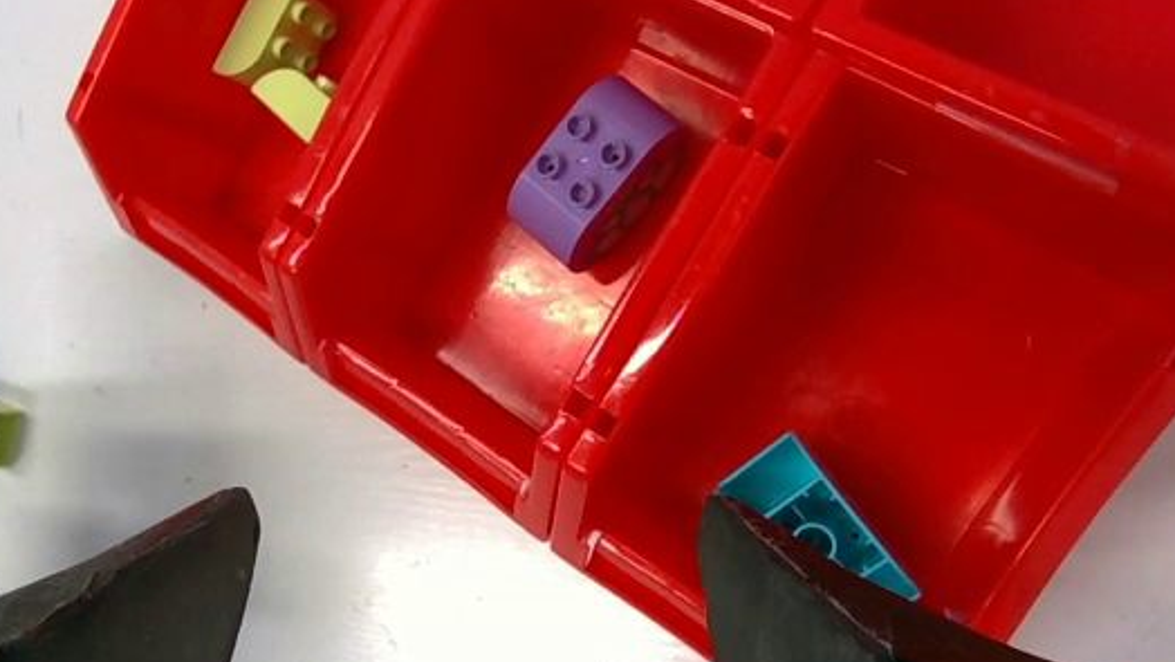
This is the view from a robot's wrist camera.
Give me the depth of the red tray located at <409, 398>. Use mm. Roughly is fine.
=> 320 millimeters
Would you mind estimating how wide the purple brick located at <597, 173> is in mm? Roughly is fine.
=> 61 millimeters
